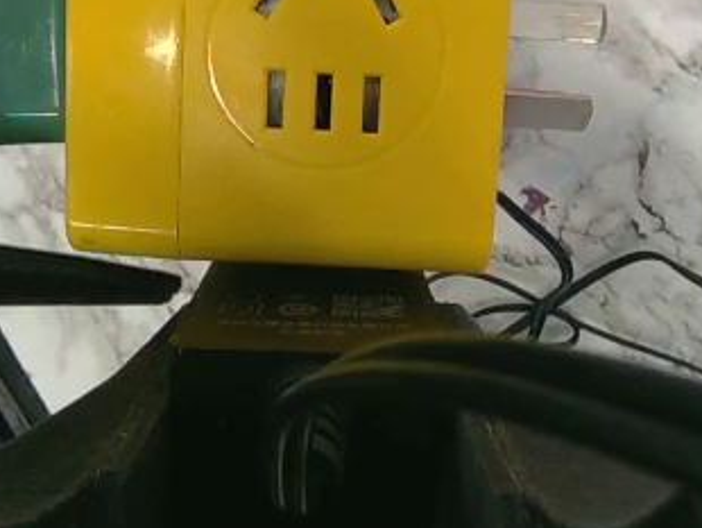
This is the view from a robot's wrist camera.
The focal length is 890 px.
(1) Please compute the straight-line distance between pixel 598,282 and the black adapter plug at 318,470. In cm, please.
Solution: 18.3 cm
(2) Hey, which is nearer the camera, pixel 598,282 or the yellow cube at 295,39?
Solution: the yellow cube at 295,39
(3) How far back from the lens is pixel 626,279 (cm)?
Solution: 26.4 cm
